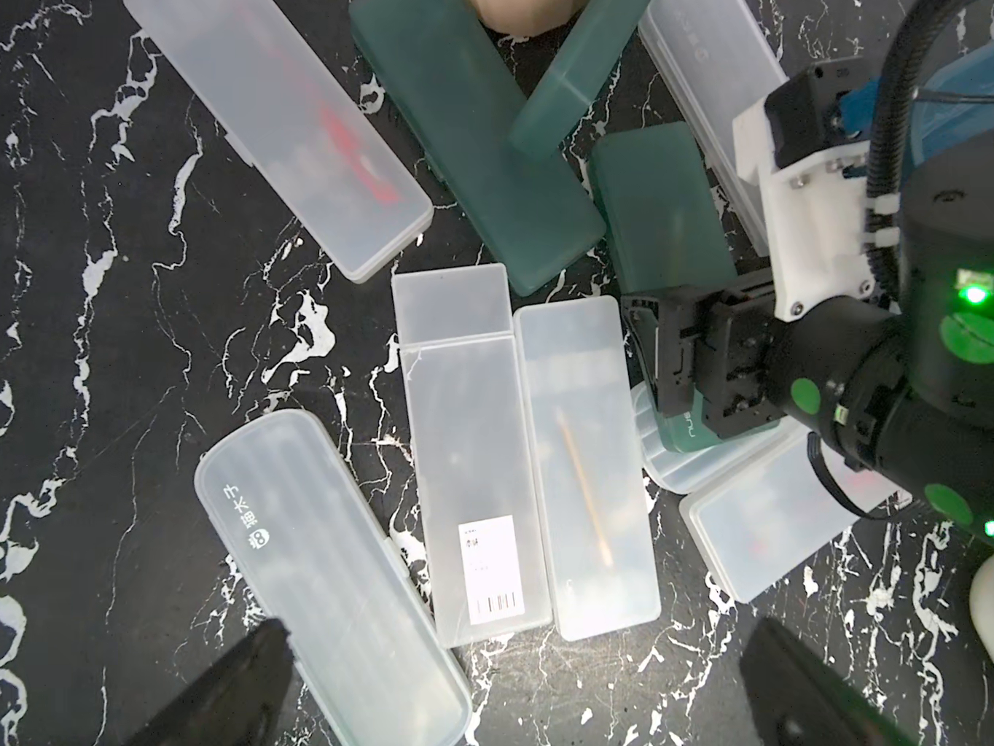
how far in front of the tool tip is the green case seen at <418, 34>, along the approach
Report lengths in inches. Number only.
11.4

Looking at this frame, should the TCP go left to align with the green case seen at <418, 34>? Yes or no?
yes

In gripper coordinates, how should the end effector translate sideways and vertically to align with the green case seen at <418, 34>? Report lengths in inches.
left 2.5, up 4.8

